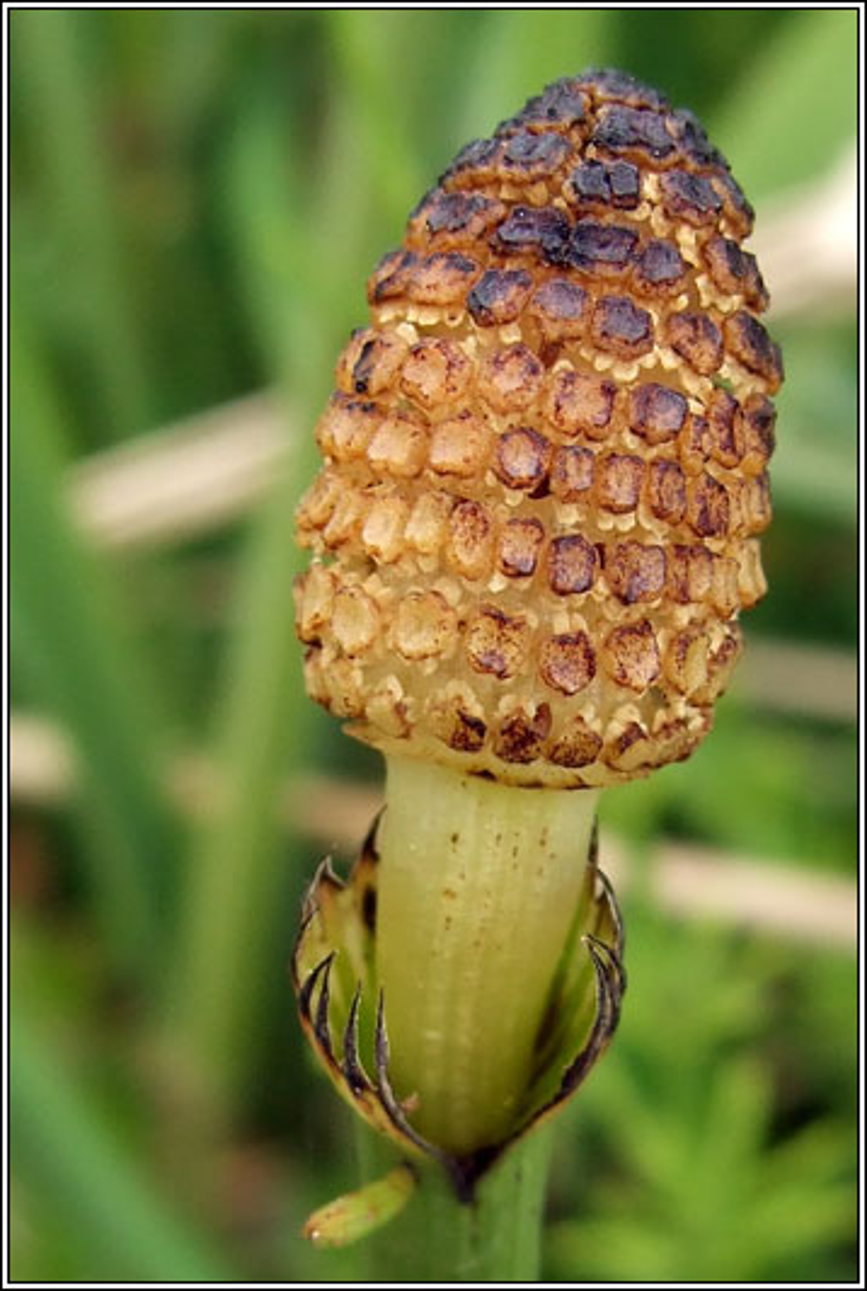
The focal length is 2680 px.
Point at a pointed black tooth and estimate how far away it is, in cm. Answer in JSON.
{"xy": [325, 1011], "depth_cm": 7.5}
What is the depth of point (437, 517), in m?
0.072
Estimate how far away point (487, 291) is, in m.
0.073
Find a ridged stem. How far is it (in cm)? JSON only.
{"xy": [473, 938], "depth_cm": 7.8}
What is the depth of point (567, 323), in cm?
7.2
